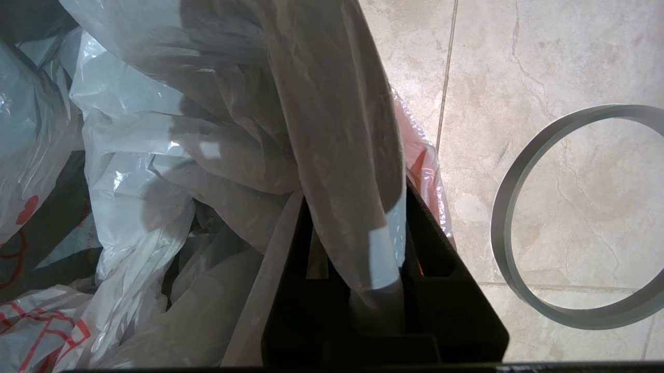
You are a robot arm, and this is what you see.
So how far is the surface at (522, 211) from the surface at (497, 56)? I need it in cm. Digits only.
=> 14.5
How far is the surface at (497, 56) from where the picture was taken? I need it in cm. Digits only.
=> 29.8
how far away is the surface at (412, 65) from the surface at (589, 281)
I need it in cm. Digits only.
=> 27.5
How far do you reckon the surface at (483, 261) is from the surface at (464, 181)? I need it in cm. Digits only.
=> 8.4
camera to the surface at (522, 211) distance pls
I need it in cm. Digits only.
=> 31.5
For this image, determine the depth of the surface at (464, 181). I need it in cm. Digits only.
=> 31.4
